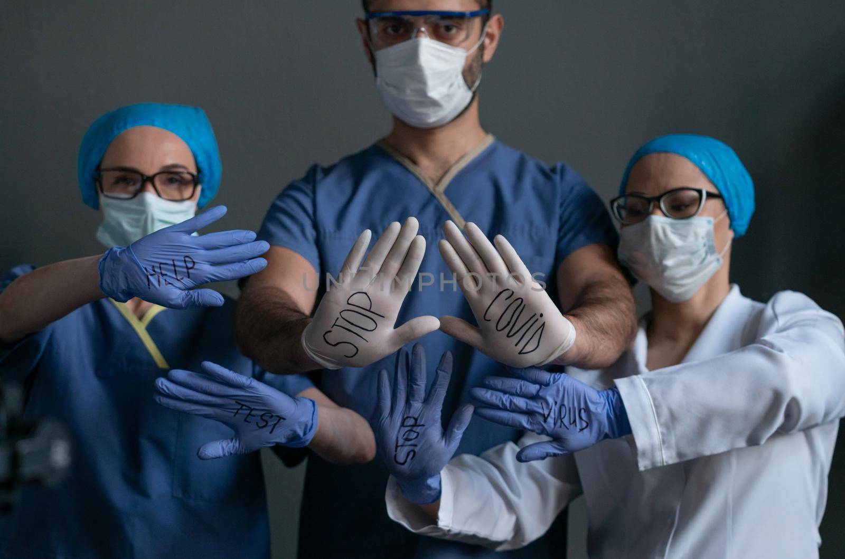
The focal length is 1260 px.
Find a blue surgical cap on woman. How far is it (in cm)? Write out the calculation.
Pixel: (156, 118)
Edges: (80, 147), (215, 140)
Apparent span = sqrt((215 - 80)^2 + (147 - 140)^2) = 135 px
Physical span: about 18.7 cm
Depth = focal length * physical span / apparent span = 1260 * 18.7 / 135 = 174.5 cm
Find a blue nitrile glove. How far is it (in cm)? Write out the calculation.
Pixel: (181, 263)
Edges: (101, 280), (268, 245)
Apparent span = sqrt((268 - 101)^2 + (280 - 245)^2) = 171 px
Physical span: about 20.3 cm
Depth = focal length * physical span / apparent span = 1260 * 20.3 / 171 = 149.6 cm
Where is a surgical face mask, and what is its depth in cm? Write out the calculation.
Pixel: (424, 81)
Edges: (376, 73), (476, 88)
Apparent span = sqrt((476 - 376)^2 + (88 - 73)^2) = 101 px
Physical span: about 13.7 cm
Depth = focal length * physical span / apparent span = 1260 * 13.7 / 101 = 170.9 cm
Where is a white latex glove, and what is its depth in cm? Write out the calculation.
Pixel: (368, 301)
Edges: (328, 367), (418, 224)
Apparent span = sqrt((418 - 328)^2 + (367 - 224)^2) = 169 px
Physical span: about 19.0 cm
Depth = focal length * physical span / apparent span = 1260 * 19.0 / 169 = 141.7 cm
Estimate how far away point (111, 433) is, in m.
1.635
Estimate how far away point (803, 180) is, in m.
2.088
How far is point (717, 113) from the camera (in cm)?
212.0
